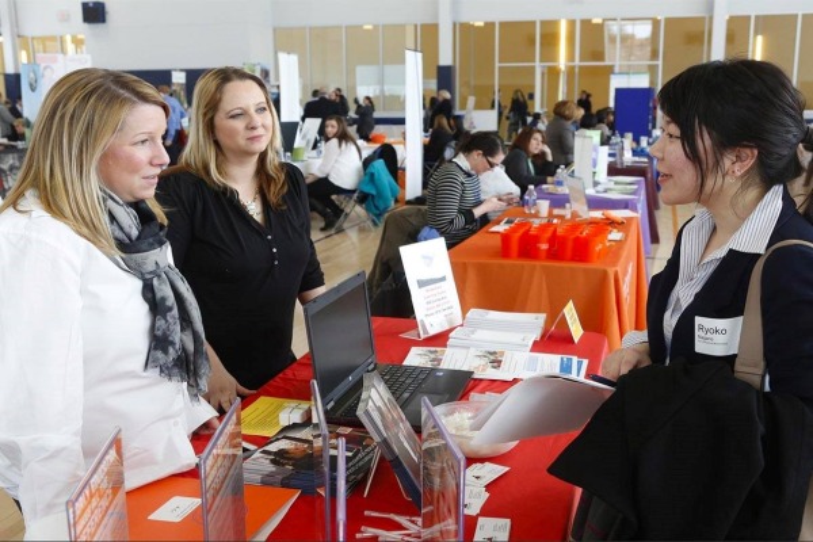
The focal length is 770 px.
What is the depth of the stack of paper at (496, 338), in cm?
222.3
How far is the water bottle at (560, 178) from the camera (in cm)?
596.5
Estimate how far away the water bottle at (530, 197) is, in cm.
464.1
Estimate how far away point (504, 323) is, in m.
2.363
